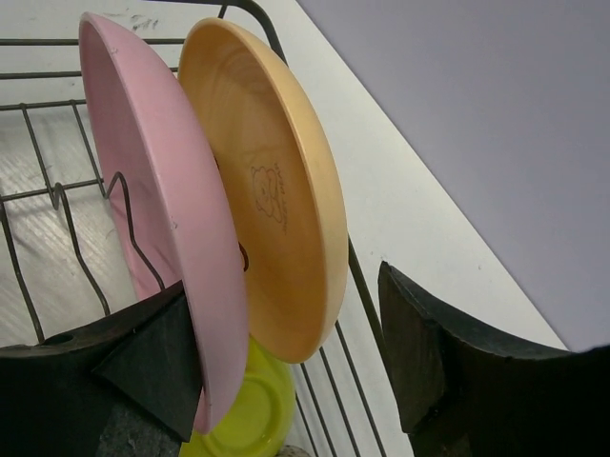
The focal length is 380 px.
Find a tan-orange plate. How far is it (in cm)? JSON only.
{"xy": [259, 121], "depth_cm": 21.1}
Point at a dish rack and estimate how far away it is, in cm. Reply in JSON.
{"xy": [334, 433], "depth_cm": 34.5}
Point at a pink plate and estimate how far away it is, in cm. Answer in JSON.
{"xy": [149, 137], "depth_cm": 10.7}
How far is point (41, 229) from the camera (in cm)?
26.5
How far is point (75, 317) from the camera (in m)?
0.26
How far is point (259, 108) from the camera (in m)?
0.21
